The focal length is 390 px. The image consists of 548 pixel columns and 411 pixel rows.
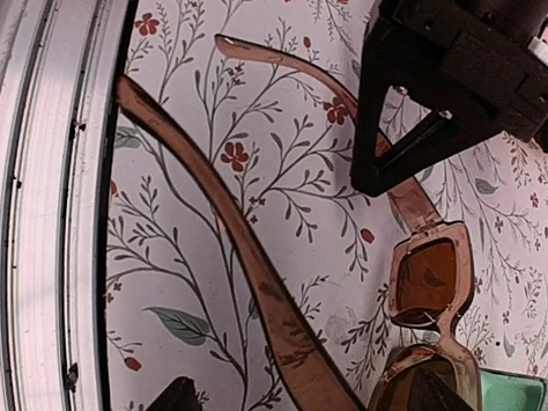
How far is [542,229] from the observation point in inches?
13.39

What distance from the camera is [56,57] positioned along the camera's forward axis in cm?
17.7

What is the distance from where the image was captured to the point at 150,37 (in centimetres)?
20.1

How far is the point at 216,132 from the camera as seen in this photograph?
0.690ft

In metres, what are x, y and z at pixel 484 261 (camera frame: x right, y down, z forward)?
(0.172, 0.047, 0.290)

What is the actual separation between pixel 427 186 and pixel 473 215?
0.058 meters

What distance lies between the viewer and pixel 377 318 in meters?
0.236

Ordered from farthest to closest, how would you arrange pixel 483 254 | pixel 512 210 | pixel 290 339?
pixel 512 210 → pixel 483 254 → pixel 290 339

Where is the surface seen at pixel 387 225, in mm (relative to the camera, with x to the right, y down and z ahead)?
(74, 13, 250)

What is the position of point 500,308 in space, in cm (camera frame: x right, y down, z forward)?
(19.2, 9.0, 29.1)

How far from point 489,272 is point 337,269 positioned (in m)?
0.155

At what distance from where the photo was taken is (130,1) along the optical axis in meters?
0.198

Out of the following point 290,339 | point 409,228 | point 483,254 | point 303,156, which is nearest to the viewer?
point 290,339

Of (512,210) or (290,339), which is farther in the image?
(512,210)

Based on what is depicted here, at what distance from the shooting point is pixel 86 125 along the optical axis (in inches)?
7.12

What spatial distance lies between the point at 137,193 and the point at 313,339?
124mm

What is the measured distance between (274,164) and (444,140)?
9.8 centimetres

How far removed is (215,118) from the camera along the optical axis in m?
0.211

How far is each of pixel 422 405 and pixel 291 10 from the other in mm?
244

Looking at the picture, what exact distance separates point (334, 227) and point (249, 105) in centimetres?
8.7

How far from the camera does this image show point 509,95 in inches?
4.37

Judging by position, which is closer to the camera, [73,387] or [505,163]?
[73,387]
